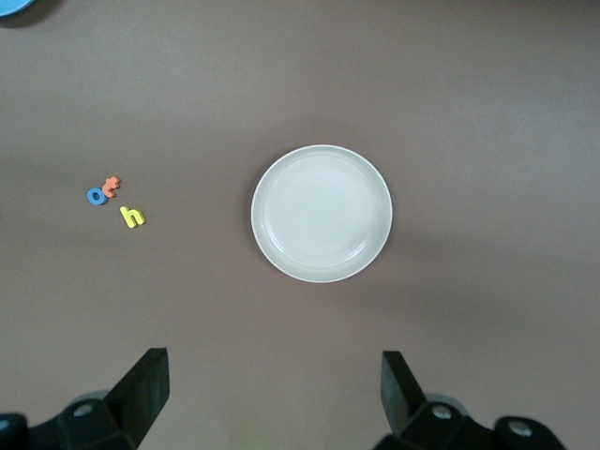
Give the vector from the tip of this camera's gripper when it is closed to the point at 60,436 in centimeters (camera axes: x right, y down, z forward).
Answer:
(-5.4, -0.4, -6.8)

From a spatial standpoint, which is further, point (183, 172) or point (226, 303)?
point (226, 303)

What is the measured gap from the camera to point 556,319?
57.2 cm

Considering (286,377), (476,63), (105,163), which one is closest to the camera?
(476,63)

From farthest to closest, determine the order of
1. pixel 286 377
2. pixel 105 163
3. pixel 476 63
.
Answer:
pixel 286 377
pixel 105 163
pixel 476 63

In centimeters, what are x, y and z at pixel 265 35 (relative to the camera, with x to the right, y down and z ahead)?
(-4.9, -25.5, 48.0)

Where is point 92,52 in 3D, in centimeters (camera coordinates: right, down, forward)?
(-28.4, -23.6, 48.6)

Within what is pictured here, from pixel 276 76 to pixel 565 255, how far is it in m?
0.51

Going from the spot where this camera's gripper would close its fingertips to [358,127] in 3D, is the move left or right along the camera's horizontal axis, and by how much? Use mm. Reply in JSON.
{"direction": "right", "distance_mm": 89}

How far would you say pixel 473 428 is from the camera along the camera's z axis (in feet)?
0.34

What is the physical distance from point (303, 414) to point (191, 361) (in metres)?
0.21

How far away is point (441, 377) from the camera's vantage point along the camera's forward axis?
597mm

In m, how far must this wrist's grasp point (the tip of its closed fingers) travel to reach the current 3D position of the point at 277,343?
0.44

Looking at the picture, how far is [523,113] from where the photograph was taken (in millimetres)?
502

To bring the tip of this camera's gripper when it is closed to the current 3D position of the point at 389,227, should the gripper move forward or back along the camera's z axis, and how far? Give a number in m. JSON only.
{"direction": "forward", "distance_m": 0.355}

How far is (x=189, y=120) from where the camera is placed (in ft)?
1.66

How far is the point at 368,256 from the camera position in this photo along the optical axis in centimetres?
53.3

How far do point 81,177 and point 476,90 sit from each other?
575 millimetres

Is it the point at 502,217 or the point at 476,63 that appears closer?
the point at 476,63

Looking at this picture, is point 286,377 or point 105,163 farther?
point 286,377

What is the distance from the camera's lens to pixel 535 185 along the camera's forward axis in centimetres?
52.5

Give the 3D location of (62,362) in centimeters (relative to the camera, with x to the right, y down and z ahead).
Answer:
(-39.9, 22.6, 59.7)

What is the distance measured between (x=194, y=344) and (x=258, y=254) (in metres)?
0.19

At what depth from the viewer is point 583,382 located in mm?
596

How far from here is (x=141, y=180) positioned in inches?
20.70

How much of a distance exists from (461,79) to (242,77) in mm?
299

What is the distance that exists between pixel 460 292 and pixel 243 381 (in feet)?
1.25
